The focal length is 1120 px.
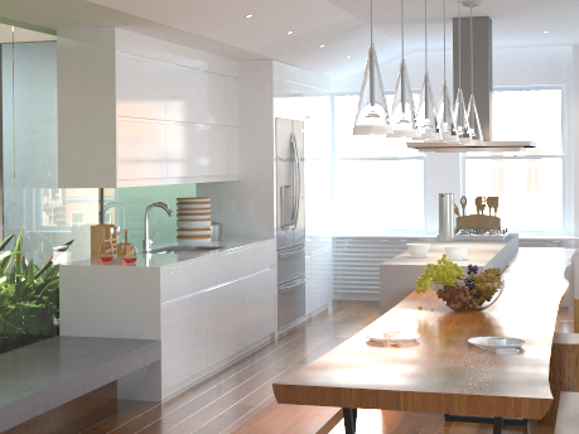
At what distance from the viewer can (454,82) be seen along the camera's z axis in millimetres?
8613

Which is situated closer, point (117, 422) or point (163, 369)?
point (117, 422)

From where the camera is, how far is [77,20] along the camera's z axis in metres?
6.41

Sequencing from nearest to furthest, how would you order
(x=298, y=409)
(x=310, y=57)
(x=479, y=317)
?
(x=298, y=409) < (x=479, y=317) < (x=310, y=57)

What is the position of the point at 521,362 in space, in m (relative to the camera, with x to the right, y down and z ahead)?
(0.83, 0.52, 4.10)

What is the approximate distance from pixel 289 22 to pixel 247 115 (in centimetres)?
145

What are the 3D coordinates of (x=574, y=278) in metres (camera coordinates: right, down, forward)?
(2.73, 0.58, 10.96)

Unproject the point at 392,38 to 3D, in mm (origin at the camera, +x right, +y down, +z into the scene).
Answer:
(922, -1596, 9995)

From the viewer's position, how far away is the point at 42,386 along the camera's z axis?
5.33 meters

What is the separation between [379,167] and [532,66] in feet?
6.01

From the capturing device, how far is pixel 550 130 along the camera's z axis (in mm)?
11168

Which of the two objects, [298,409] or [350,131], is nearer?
[298,409]

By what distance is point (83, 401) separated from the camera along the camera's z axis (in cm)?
637

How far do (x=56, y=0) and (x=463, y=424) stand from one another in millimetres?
3131

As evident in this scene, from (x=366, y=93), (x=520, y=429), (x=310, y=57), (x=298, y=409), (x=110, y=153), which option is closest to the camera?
(x=366, y=93)

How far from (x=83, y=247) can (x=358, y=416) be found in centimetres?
215

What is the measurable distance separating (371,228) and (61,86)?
213 inches

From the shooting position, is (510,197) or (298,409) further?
(510,197)

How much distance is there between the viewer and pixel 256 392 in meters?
7.00

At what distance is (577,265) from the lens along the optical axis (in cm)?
1095

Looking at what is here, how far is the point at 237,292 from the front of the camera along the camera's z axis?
8176mm

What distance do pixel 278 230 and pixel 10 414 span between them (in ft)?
14.6

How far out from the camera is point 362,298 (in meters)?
11.6
